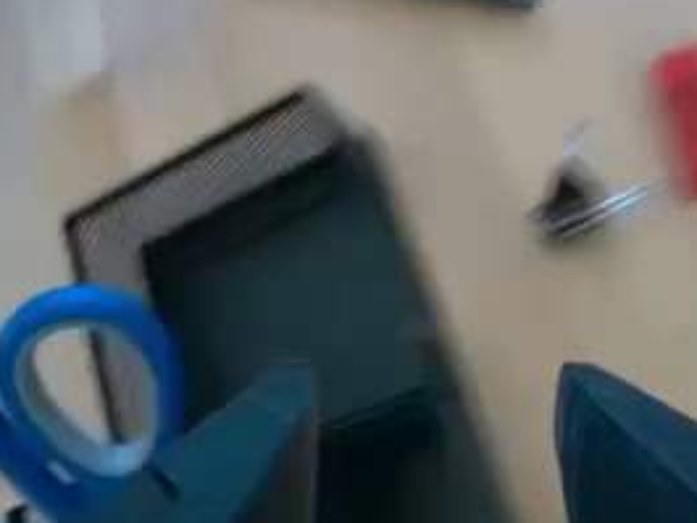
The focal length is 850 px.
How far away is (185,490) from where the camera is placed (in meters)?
0.07

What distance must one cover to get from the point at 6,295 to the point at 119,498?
1.070 feet

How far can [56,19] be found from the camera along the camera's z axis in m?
0.40

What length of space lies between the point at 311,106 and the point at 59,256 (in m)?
0.13

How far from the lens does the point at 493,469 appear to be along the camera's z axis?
10.65 inches

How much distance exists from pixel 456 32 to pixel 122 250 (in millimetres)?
159

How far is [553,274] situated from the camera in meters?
0.28

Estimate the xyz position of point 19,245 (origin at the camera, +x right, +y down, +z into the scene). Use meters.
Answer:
(-0.143, -0.007, 0.373)

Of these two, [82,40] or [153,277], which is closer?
[153,277]

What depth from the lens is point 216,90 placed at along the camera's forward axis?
351 mm

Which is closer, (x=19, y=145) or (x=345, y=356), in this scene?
(x=345, y=356)

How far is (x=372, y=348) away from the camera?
29.7 centimetres

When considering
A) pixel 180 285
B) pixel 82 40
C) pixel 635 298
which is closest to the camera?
pixel 635 298

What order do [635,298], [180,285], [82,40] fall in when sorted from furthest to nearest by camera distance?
[82,40], [180,285], [635,298]

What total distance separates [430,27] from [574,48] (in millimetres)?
56

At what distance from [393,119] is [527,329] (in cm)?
9.4

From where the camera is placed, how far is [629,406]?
0.09 m

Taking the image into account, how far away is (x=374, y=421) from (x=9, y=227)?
0.20 metres

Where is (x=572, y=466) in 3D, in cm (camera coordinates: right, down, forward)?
(2.6, 2.4, 9.7)

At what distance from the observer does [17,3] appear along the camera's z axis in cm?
41.0

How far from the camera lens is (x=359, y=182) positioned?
1.037 feet

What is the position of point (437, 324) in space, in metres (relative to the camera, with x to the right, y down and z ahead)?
(0.031, 0.022, 0.292)

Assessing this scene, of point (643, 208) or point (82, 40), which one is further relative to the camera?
point (82, 40)
